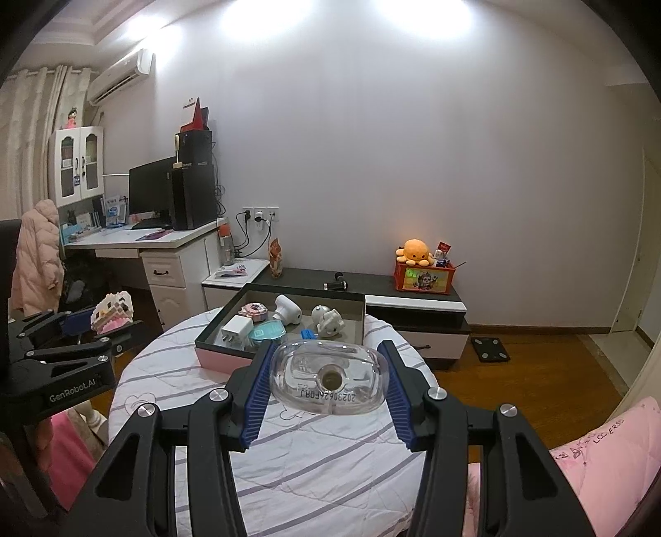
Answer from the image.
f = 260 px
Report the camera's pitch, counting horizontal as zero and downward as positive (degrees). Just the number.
23
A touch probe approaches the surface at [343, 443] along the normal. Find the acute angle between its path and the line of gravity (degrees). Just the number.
0
